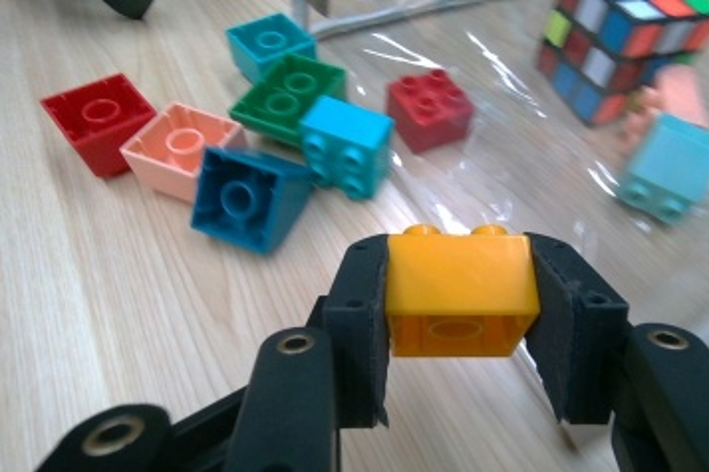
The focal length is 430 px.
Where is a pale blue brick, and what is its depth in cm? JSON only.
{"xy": [672, 163], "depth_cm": 18.4}
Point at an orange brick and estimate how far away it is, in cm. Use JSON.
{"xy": [461, 292], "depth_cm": 9.1}
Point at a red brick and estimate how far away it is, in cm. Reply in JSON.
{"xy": [96, 112], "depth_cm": 17.6}
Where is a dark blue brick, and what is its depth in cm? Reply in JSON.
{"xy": [245, 199], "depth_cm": 16.7}
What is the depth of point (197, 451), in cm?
6.1
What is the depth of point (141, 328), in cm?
14.8
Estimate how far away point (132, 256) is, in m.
0.162
